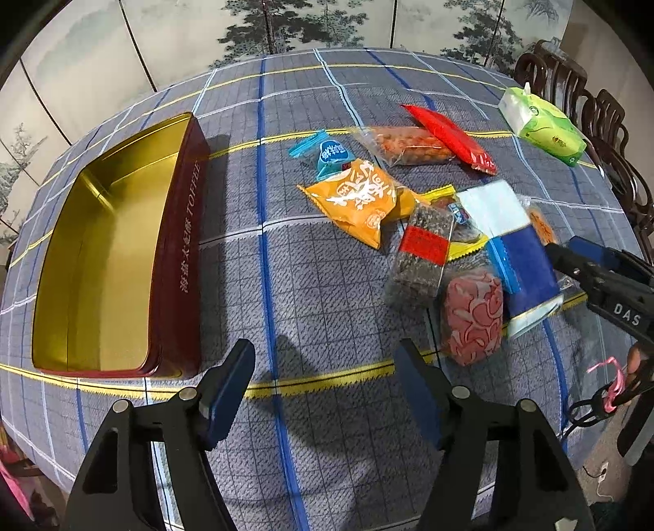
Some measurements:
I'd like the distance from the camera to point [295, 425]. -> The camera is 0.125 metres from point [295, 425].
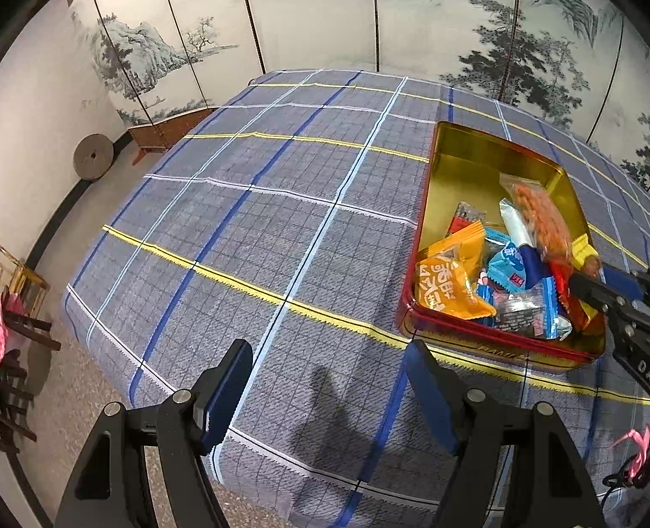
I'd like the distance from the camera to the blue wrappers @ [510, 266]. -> The camera is 0.146 metres from the blue wrappers @ [510, 266].
